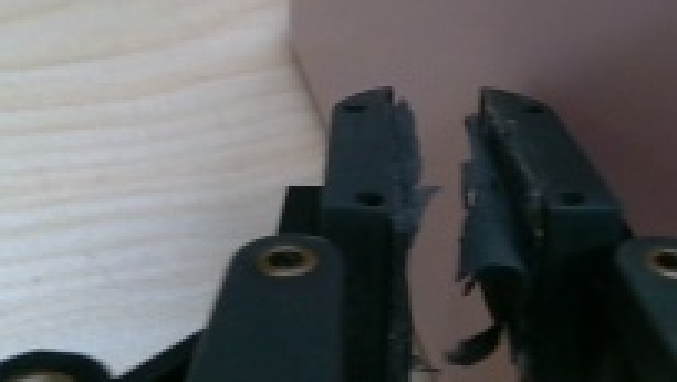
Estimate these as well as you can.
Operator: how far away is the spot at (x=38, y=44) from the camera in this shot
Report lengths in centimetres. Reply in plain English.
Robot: Around 18.5 cm.
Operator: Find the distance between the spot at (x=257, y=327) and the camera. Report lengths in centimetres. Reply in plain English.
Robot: Looks like 6.4 cm.
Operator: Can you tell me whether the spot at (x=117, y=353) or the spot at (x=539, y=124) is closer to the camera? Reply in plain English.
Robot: I'd say the spot at (x=539, y=124).
